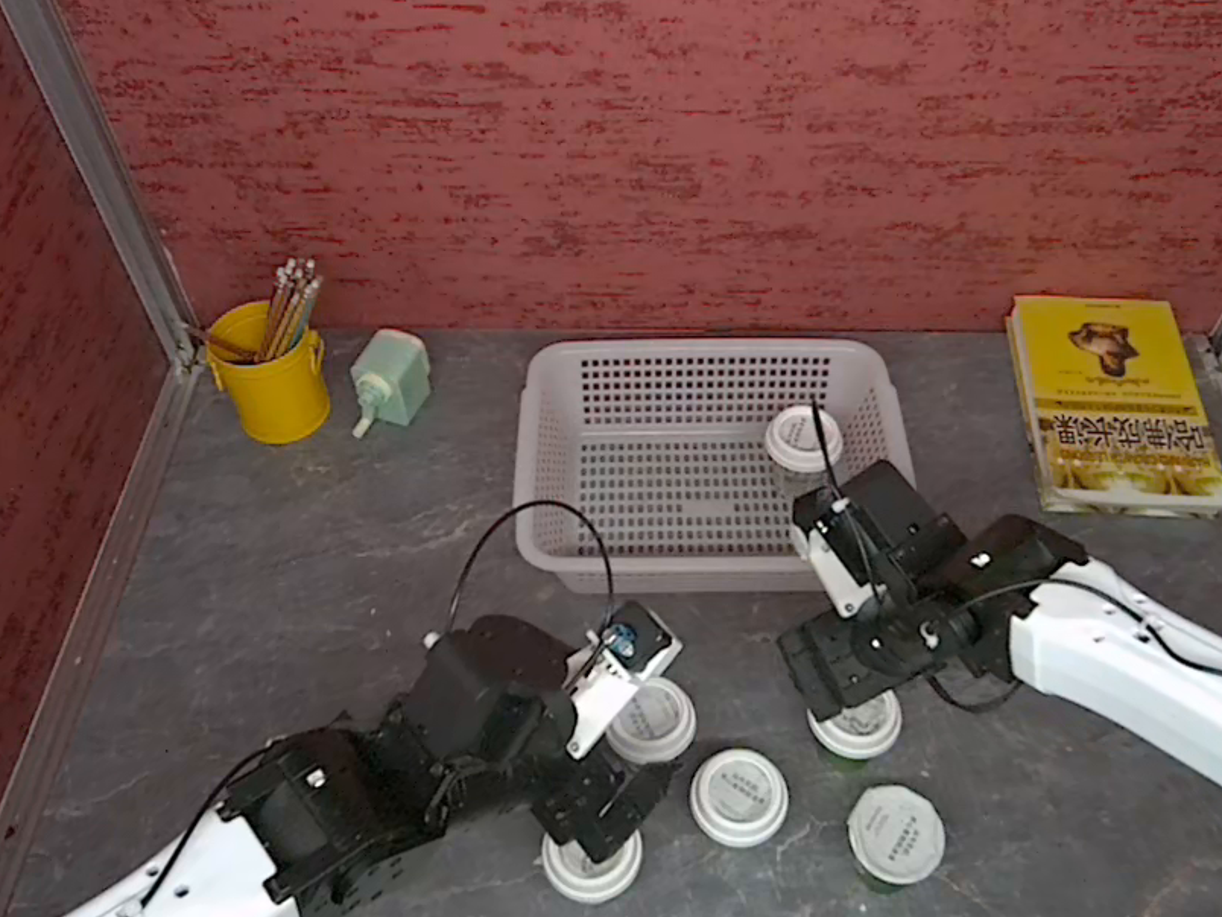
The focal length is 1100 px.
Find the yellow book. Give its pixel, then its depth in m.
(1111, 396), 1.145 m
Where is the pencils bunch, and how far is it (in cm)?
(294, 291), 103.6 cm
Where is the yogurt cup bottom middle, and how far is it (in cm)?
(739, 797), 83.7 cm
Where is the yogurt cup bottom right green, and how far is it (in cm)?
(895, 832), 82.2 cm
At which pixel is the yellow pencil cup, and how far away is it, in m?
(281, 399), 1.101 m
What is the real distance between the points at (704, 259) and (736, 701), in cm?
48.3
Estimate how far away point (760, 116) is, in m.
1.047
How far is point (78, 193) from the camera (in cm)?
106.5
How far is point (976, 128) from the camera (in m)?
1.058
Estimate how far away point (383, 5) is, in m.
0.960
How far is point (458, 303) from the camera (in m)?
1.241
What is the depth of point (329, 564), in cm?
103.9
